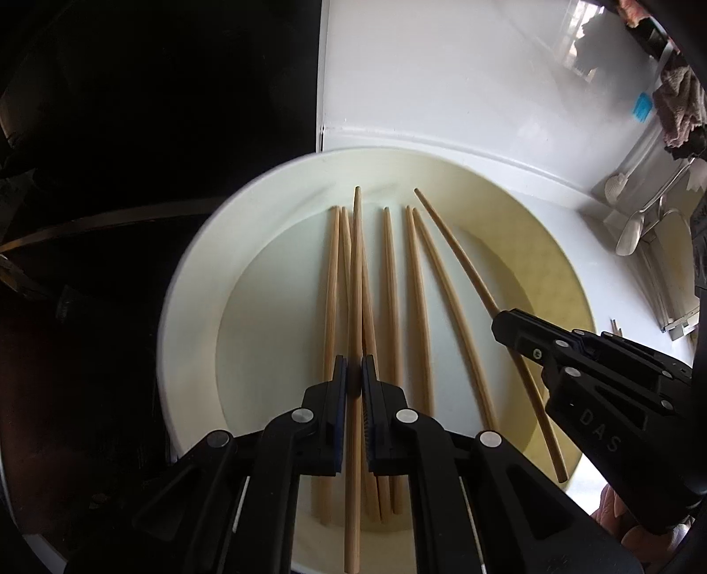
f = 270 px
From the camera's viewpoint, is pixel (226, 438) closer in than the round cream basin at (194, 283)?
Yes.
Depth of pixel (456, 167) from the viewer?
Roughly 190mm.
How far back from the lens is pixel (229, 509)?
Roughly 50mm.
